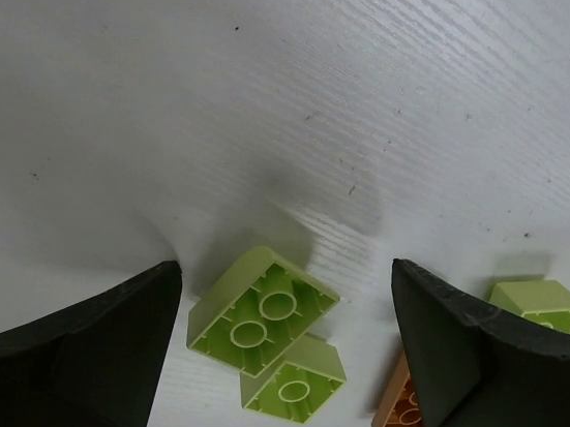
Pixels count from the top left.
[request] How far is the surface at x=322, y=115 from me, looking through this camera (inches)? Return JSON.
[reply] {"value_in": 5.1}
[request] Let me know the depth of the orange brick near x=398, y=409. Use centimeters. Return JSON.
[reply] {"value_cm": 20.1}
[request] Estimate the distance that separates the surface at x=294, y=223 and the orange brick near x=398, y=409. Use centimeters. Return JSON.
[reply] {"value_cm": 12.2}
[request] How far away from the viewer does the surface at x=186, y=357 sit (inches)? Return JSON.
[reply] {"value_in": 6.8}
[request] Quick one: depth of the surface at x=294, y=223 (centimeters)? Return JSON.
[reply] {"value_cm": 14.9}
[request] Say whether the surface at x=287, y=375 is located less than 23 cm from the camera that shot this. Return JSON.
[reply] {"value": true}
